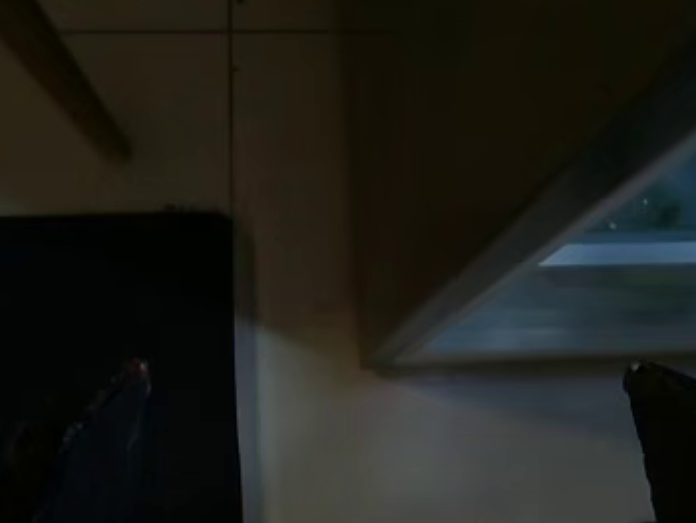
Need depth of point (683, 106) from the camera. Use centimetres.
Approx. 17 centimetres.

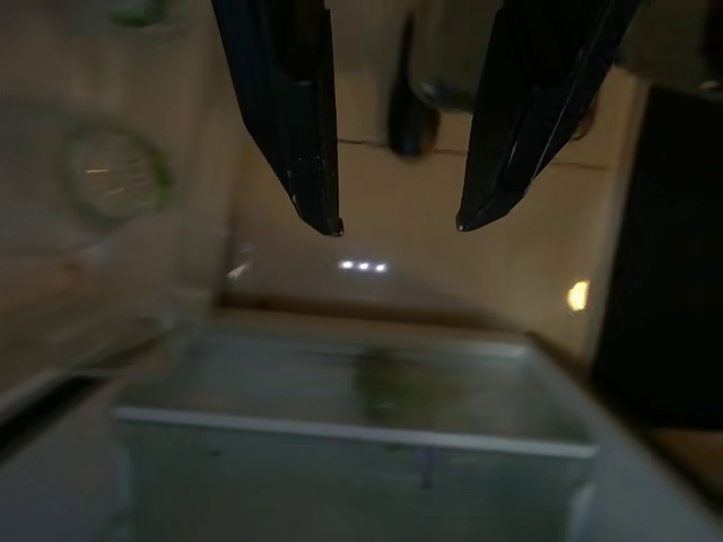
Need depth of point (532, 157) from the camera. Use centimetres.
Approx. 8 centimetres.

